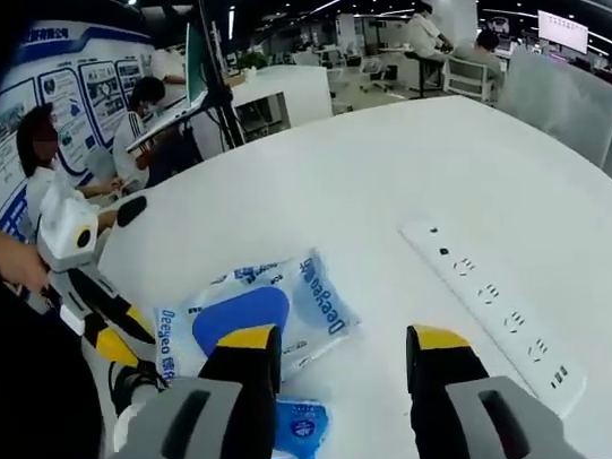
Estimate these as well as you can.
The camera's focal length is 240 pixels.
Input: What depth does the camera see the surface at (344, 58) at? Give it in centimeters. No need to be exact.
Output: 414
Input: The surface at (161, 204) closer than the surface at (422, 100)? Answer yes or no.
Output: Yes
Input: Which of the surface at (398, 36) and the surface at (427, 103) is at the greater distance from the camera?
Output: surface at (398, 36)
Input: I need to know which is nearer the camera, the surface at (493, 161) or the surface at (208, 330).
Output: surface at (208, 330)
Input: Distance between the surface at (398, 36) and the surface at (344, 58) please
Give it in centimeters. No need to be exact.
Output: 128
